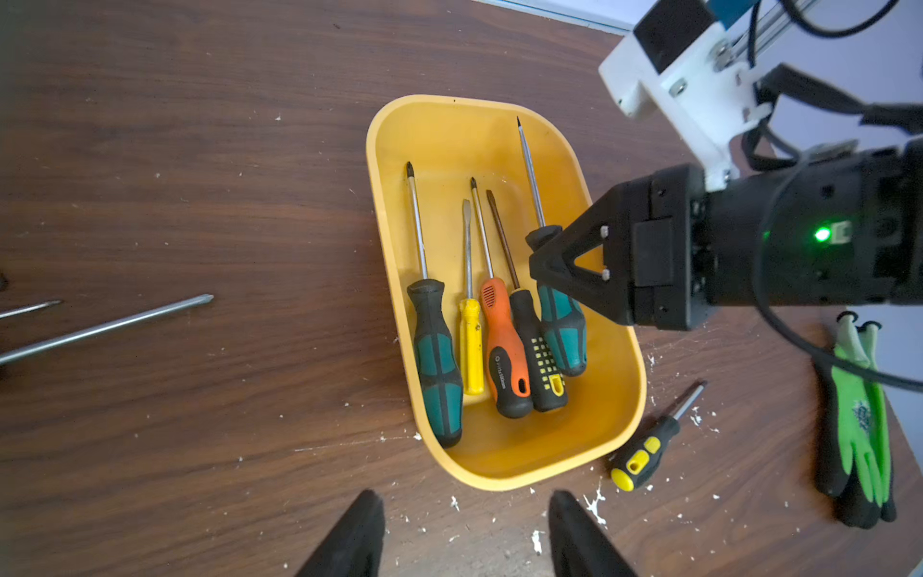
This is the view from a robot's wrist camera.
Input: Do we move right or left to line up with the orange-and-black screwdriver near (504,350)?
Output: Right
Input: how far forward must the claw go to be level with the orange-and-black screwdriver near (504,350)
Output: About 13.6 centimetres
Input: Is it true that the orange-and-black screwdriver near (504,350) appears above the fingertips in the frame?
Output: Yes
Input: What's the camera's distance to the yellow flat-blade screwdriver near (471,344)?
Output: About 24.2 centimetres
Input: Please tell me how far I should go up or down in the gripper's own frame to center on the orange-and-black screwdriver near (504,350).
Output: Down 4.3 centimetres
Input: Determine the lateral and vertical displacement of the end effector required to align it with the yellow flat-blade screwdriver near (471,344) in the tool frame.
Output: Right 0.8 centimetres, down 4.3 centimetres
